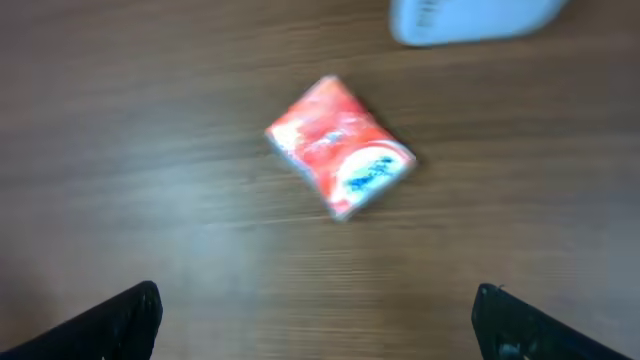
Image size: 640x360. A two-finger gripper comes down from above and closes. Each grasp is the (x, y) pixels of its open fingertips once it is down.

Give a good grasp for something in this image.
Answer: [[298, 190], [383, 116]]

